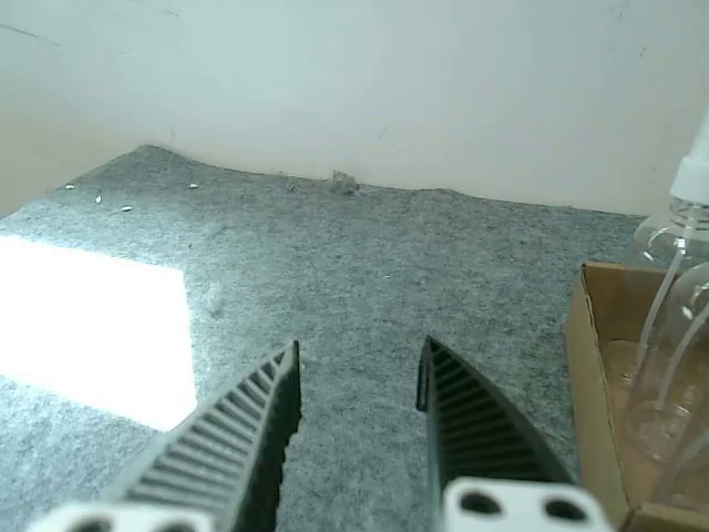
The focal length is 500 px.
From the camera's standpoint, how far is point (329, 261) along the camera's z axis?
394 mm

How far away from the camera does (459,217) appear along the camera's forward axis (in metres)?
0.439

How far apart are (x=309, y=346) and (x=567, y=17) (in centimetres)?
30.7

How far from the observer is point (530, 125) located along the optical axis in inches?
16.75

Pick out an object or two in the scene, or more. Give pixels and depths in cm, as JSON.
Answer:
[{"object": "plain white wall", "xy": [388, 77], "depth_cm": 44.2}]

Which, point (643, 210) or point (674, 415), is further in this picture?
point (643, 210)

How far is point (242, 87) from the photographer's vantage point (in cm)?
49.4

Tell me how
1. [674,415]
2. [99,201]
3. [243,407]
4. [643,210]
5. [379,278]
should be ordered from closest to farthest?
[243,407], [674,415], [379,278], [643,210], [99,201]

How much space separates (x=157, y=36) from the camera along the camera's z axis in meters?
0.494

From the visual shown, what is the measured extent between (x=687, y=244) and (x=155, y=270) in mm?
349

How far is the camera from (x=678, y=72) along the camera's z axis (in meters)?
0.369

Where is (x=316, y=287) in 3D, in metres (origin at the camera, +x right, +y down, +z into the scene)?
(-0.027, 0.014, 0.365)

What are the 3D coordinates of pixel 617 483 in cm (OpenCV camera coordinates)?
(9.4, 7.6, 17.7)

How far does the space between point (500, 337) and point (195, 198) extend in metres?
0.325

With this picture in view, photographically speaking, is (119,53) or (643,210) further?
(119,53)

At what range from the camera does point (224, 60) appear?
485 mm

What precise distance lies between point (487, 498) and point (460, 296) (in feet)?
0.914

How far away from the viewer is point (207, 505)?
75 mm
